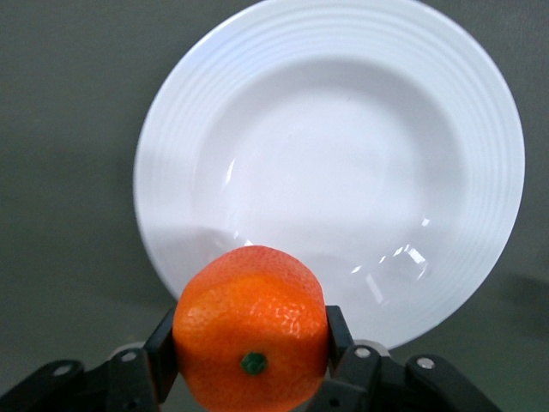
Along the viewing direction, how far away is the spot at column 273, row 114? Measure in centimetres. 19.2 centimetres
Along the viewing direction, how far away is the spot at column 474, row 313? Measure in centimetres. 24.4 centimetres
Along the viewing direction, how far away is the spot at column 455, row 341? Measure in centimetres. 25.2 centimetres
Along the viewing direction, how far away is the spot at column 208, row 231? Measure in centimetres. 20.4 centimetres
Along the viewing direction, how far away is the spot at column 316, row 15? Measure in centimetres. 16.4 centimetres
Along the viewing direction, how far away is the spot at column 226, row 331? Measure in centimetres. 11.6 centimetres
